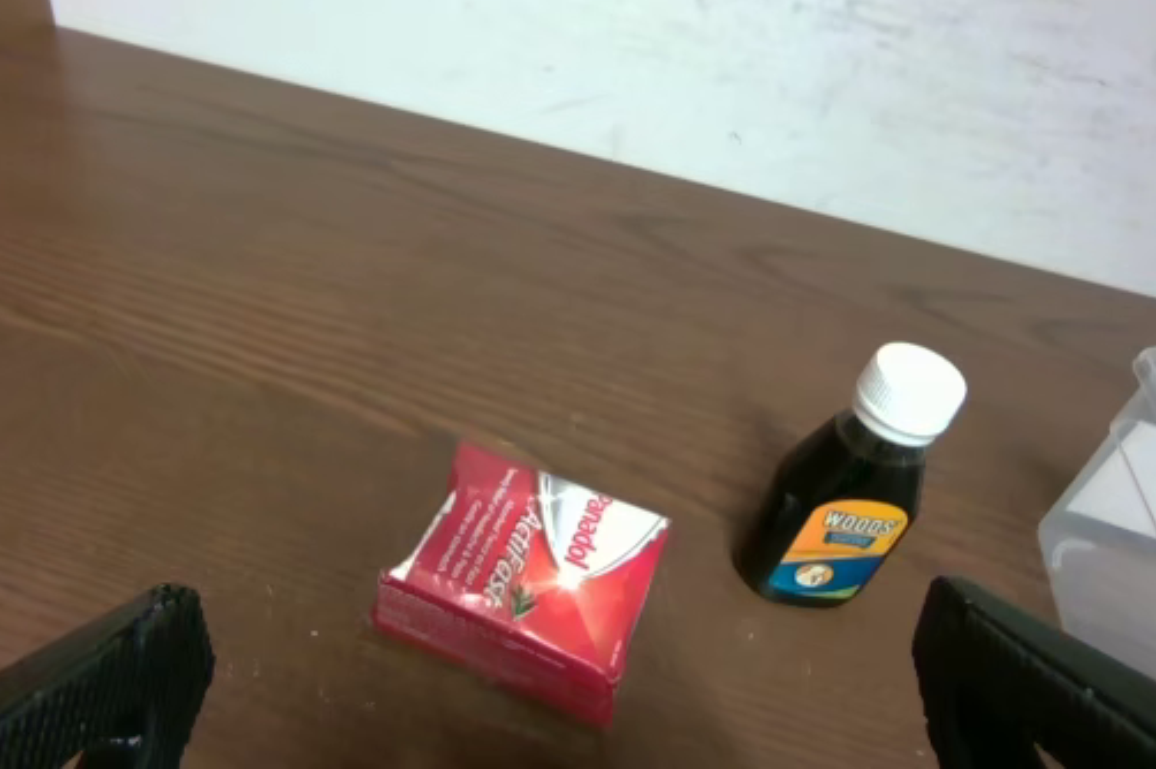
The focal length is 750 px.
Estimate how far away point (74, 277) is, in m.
0.387
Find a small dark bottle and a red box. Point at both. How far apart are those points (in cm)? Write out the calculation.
Small dark bottle: at (850, 493), depth ≈ 25.7 cm
Red box: at (528, 574), depth ≈ 24.7 cm
Difference across the image ≈ 11.3 cm
Depth difference = 25.7 − 24.7 = 1.0 cm
Straight-line distance = √(difference across the image² + depth difference²) = √(11.3² + 1.0²) = 11.3 cm
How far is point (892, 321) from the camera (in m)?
0.482
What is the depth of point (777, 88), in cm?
55.2
